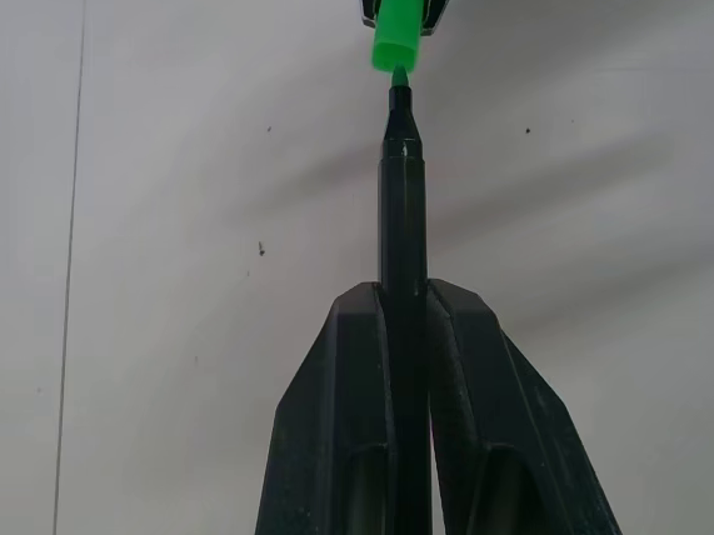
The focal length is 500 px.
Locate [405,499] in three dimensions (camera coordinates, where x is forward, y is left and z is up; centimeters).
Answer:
(8.0, -0.8, -3.7)

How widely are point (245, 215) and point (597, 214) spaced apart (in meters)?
0.15

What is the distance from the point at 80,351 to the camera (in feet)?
0.82

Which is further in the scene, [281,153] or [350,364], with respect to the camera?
[281,153]

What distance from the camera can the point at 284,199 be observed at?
9.03 inches

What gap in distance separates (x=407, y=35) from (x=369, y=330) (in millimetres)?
67

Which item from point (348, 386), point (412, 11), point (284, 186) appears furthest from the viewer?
point (284, 186)

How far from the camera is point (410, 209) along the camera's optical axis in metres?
0.10

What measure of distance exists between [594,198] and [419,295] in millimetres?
120

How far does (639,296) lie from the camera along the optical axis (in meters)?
0.16

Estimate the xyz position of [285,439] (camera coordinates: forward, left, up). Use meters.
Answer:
(0.063, 0.009, -0.022)

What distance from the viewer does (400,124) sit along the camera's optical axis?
0.10m

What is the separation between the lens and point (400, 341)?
0.283ft

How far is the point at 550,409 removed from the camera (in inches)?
2.59

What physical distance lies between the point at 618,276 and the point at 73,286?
266 mm

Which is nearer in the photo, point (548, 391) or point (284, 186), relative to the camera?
point (548, 391)

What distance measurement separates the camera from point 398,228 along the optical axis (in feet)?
0.31

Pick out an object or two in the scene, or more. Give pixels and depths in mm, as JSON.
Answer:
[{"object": "thin black marker", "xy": [402, 219], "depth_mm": 95}]
